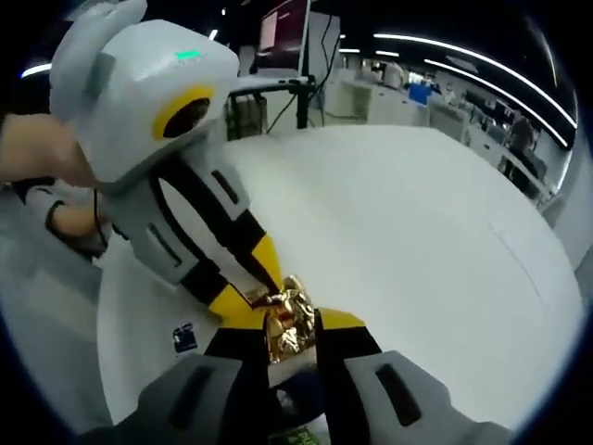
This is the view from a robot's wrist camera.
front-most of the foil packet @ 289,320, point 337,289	The foil packet @ 289,320
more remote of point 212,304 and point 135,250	Point 212,304
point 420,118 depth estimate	165.2 centimeters
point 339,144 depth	39.8 centimeters
